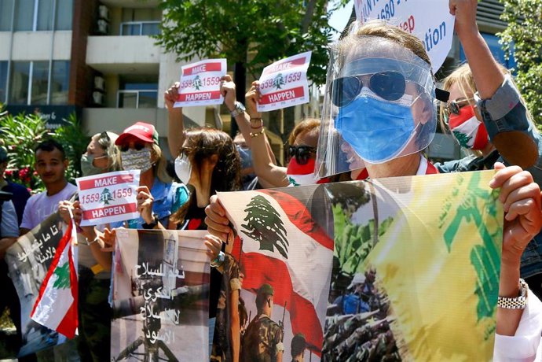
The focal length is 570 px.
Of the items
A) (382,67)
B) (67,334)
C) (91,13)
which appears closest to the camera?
(382,67)

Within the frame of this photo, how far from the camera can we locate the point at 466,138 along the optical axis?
205cm

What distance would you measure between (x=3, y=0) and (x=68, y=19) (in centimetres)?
268

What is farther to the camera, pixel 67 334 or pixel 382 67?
pixel 67 334

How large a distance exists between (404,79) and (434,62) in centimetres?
68

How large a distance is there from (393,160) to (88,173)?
314 cm

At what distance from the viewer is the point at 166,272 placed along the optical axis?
2.87 m

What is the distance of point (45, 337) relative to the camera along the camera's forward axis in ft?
12.6

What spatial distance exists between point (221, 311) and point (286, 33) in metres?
7.13

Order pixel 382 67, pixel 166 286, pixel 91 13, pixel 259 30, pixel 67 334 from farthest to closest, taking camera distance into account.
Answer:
1. pixel 91 13
2. pixel 259 30
3. pixel 67 334
4. pixel 166 286
5. pixel 382 67

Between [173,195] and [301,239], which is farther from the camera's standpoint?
[173,195]

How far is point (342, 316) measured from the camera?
144cm

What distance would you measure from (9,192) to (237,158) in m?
2.35

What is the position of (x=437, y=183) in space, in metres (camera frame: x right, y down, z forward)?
(0.39, 0.01, 1.34)

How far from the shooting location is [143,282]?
2951 mm

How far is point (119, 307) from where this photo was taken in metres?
3.02

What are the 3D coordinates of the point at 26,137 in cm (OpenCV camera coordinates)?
(-566, -101, 1309)

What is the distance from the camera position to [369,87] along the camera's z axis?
1562 mm

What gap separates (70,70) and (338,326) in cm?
1999

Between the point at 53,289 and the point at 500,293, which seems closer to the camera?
the point at 500,293

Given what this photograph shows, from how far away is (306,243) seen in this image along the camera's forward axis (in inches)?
62.9

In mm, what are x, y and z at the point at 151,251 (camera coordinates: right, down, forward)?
(-621, 367, 2957)

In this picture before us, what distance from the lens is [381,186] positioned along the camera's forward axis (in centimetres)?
142
